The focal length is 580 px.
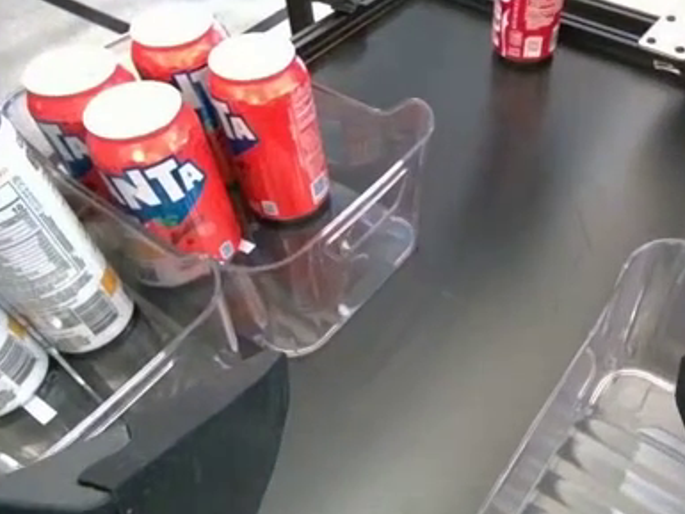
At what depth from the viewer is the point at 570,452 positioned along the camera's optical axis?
12.45 inches

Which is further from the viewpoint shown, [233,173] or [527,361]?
[233,173]

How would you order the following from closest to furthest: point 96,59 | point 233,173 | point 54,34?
1. point 96,59
2. point 233,173
3. point 54,34

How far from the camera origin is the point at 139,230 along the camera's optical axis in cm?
35.3

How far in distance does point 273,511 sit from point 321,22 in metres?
0.51

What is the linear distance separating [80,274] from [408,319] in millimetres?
202

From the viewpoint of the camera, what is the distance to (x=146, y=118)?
351 mm

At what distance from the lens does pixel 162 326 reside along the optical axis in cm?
41.5

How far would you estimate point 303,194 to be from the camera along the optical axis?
44.0cm

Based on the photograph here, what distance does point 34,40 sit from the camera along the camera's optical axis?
2.50 metres

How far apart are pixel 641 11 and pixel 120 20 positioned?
94.11 inches

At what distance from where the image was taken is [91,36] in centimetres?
247.6

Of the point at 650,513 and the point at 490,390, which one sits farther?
the point at 490,390

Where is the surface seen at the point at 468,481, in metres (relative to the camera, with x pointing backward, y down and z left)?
(-0.316, 0.128, -0.072)

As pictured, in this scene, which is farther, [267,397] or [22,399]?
[22,399]

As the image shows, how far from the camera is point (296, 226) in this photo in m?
0.46

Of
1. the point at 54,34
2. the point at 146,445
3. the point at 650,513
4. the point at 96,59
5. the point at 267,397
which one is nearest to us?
the point at 146,445

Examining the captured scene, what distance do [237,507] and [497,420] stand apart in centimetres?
27.8

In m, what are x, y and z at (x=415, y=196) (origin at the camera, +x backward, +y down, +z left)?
(-0.396, -0.041, -0.051)

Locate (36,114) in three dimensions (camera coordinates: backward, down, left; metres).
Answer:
(-0.390, -0.087, 0.186)

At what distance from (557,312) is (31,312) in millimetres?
328

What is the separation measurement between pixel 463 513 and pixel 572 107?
1.282ft

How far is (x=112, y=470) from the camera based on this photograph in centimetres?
6.5
